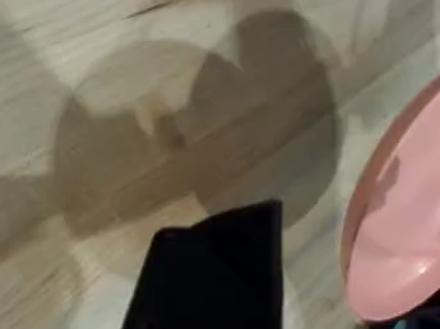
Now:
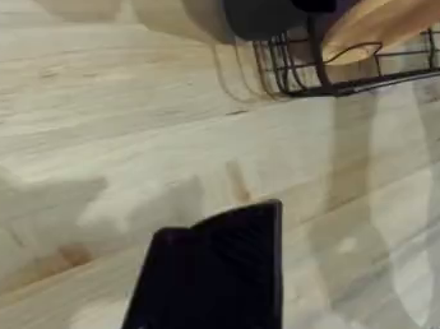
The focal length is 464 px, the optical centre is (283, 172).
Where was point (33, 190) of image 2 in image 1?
out of view
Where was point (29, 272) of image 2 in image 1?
out of view
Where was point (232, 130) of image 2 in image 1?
[144, 43]
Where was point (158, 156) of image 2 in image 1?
[13, 114]
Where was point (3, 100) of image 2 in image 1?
out of view
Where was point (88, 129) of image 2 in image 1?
out of view
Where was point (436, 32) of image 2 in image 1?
out of view
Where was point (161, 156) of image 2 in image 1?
[18, 113]
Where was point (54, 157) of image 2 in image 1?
out of view
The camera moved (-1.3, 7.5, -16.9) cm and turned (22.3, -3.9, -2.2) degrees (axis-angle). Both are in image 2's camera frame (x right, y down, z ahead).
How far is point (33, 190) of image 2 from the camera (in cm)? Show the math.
In image 1: out of view, so can't triangulate
Estimated depth ≈ 34.5 cm
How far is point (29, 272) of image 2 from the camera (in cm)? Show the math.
In image 1: out of view, so can't triangulate
Estimated depth ≈ 34.0 cm
